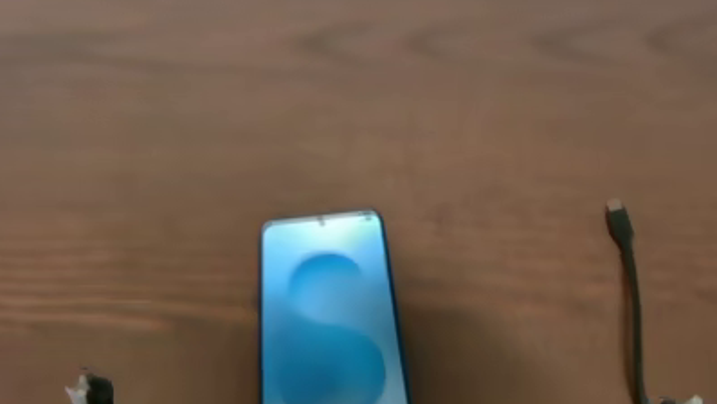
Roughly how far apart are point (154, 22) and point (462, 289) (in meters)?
0.355

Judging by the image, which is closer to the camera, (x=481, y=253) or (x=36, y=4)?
(x=481, y=253)

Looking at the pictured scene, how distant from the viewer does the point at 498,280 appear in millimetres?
339

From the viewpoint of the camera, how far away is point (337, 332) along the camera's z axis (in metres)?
0.311

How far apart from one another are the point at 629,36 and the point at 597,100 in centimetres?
9.0

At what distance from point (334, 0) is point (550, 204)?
275 mm

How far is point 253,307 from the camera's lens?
33.4 centimetres

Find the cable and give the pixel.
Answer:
[638, 341]

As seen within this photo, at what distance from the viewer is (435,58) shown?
470 millimetres

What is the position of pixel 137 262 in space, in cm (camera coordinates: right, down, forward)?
(-13.2, 3.7, 35.8)

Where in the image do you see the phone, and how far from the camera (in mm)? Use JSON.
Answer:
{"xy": [334, 350], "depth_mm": 305}

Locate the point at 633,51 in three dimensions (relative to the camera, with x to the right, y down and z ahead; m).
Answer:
(0.224, -0.122, 0.469)

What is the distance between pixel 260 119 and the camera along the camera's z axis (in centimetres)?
43.3

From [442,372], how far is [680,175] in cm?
21.9

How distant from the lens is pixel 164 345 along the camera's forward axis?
0.322 m

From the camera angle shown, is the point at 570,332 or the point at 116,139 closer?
the point at 570,332

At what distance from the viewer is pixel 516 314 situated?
1.064 feet

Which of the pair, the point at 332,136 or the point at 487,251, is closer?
the point at 487,251

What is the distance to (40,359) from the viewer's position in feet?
1.050
